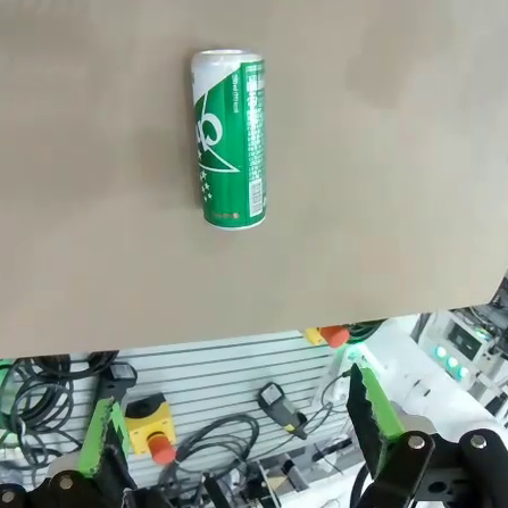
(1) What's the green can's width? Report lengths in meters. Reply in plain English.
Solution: The span of the green can from edge to edge is 0.05 m.
